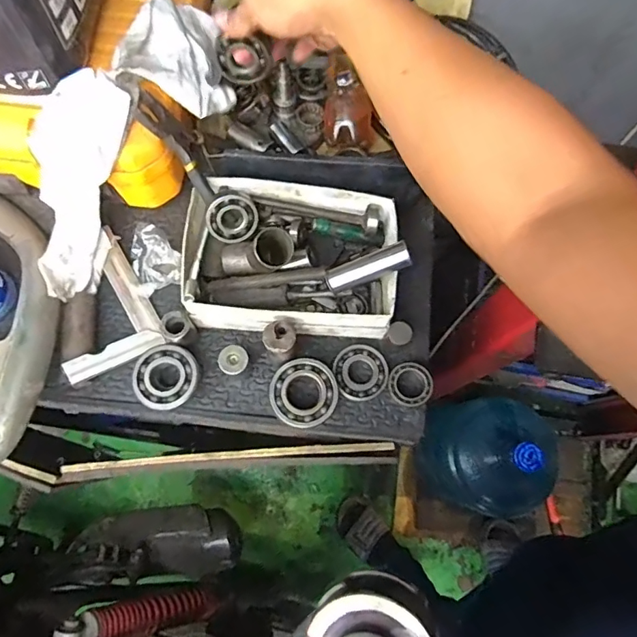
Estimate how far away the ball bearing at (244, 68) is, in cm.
48.4
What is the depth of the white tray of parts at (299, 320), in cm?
52.8
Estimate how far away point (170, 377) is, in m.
0.50
